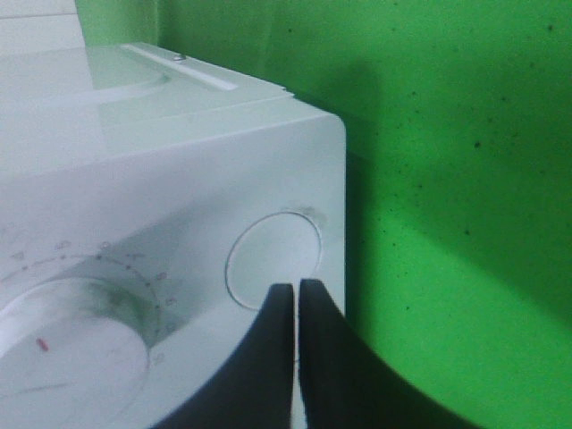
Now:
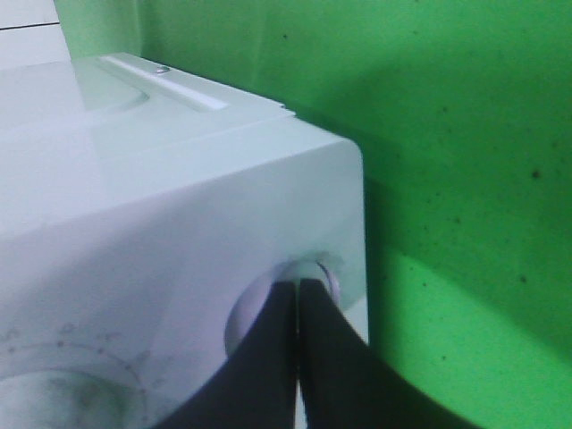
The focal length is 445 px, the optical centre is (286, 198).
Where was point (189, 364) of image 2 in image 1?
[195, 288]
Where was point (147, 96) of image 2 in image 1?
[169, 79]
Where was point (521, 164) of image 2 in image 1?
[467, 137]
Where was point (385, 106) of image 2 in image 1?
[368, 91]
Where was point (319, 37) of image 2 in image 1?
[318, 31]
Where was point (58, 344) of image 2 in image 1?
[97, 258]
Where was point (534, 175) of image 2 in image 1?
[476, 146]
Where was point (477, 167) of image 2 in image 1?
[436, 141]
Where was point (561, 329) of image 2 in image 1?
[494, 270]
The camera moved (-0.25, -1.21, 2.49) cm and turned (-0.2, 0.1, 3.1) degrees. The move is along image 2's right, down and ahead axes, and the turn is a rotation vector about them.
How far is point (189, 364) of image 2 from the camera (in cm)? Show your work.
Same point in image 1: (195, 288)
Lens distortion: small
Without the rotation = (195, 288) rotated by (0.2, -0.1, -3.1) degrees = (199, 291)
Disparity in y = 291 - 364 = -73 px
Pixels from centre = 291 - 198 = 93 px
Depth = (focal length * move down - pixels from centre * move ahead) / disparity = (445 * (-1.21) - 93 * 2.49) / (-73) = (-538.45 - 231.57) / (-73) = -770.02 / (-73) = 10.5 cm
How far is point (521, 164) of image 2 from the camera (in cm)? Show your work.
Same point in image 1: (467, 137)
Lens distortion: small
Without the rotation = (467, 137) rotated by (0.2, -0.1, -3.1) degrees = (463, 126)
Disparity in x = 463 - 521 = -58 px
Pixels from centre = 463 - 286 = 177 px
Depth = (focal length * move right - pixels from centre * move ahead) / disparity = (445 * (-0.25) - 177 * 2.49) / (-58) = (-111.25 - 440.73) / (-58) = -551.98 / (-58) = 9.5 cm
